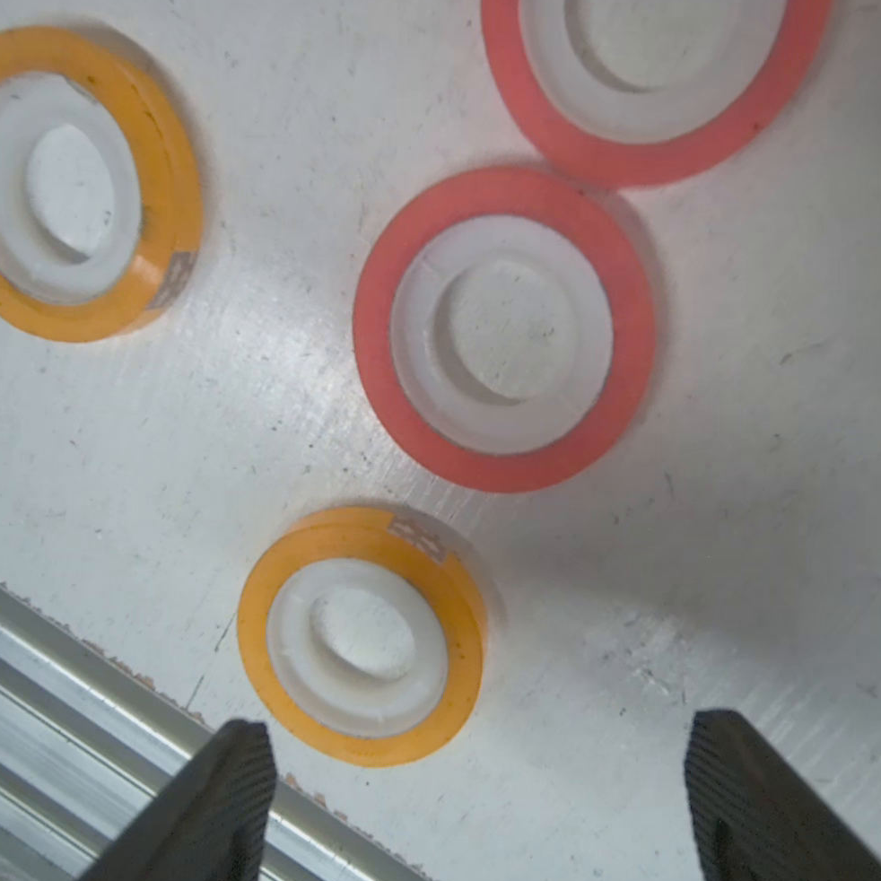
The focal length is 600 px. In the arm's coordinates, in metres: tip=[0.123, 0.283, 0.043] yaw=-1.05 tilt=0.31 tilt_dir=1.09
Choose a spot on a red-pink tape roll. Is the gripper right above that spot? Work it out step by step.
Red-pink tape roll: at (504, 328)
Spot straight below the gripper: (481, 628)
Offset right in the picture ≈ 0.003 m
Offset up in the picture ≈ 0.057 m
Picture right, in the arm's axes = (cos(yaw), sin(yaw)) = (cos(-1.05), sin(-1.05)) = (0.498, -0.867)
Picture up, in the arm's axes = (-sin(yaw), cos(yaw)) = (0.867, 0.498)
Move = offset right · picture right + offset up · picture up = 0.003 · (0.498, -0.867) + 0.057 · (0.867, 0.498) = (0.051, 0.026) m
New position = tip + move = (0.123, 0.283) + (0.051, 0.026) = (0.174, 0.309) m
Distance to move = √(0.051² + 0.026²) = 0.057 m
Lined up (within 0.02 m)? 0.057 ≥ 0.02, so no
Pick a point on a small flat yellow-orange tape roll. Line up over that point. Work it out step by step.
Small flat yellow-orange tape roll: at (360, 637)
Spot straight below the gripper: (481, 628)
Offset right in the picture ≈ -0.026 m
Offset up in the picture ≈ -0.008 m
Picture right, in the arm's axes = (cos(yaw), sin(yaw)) = (cos(-1.05), sin(-1.05)) = (0.498, -0.867)
Picture up, in the arm's axes = (-sin(yaw), cos(yaw)) = (0.867, 0.498)
Move = offset right · picture right + offset up · picture up = -0.026 · (0.498, -0.867) + (-0.008) · (0.867, 0.498) = (-0.020, 0.019) m
New position = tip + move = (0.123, 0.283) + (-0.020, 0.019) = (0.103, 0.302) m
Distance to move = √((-0.020)² + 0.019²) = 0.028 m
Lined up already (within 0.02 m)? 0.028 ≥ 0.02, so no
